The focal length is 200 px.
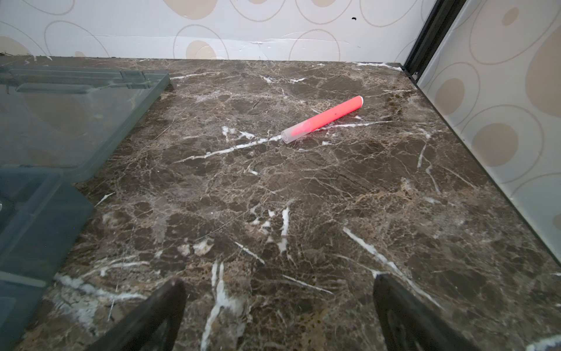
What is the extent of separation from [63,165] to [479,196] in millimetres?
435

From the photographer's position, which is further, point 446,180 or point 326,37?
point 326,37

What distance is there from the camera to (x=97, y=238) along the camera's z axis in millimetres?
165

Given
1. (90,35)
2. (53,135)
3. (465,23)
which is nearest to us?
(53,135)

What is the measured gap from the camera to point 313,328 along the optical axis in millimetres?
137

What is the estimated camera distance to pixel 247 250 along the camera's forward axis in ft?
0.542

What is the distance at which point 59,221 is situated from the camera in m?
0.145

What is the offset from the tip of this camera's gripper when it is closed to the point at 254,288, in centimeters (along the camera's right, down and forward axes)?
(-1.9, 3.0, 5.5)

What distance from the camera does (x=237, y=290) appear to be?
0.486 ft

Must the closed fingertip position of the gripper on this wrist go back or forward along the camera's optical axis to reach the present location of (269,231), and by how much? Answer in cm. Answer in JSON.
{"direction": "forward", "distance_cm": 8.0}

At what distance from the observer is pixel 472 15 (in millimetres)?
307

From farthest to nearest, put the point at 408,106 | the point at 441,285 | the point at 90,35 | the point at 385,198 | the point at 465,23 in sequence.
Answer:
the point at 90,35, the point at 465,23, the point at 408,106, the point at 385,198, the point at 441,285

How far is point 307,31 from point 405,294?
408 millimetres

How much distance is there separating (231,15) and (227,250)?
0.366 m

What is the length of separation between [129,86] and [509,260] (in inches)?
18.73

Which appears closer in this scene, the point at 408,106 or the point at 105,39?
the point at 408,106

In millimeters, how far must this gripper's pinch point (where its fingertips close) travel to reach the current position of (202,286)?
85

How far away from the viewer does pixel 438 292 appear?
0.153m

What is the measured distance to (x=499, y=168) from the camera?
0.270 metres

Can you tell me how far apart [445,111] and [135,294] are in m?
0.487

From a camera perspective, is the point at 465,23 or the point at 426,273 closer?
the point at 426,273

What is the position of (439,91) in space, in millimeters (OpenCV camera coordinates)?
(293, -142, 362)

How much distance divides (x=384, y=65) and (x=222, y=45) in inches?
11.96

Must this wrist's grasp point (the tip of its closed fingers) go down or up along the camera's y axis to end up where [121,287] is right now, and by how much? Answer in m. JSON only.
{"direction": "down", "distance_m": 0.028}

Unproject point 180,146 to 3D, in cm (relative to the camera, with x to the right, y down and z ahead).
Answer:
(-11.5, -3.0, 22.7)

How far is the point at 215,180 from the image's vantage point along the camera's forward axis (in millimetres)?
203

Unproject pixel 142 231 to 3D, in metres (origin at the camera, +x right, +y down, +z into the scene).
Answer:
(-0.120, 0.046, 0.170)
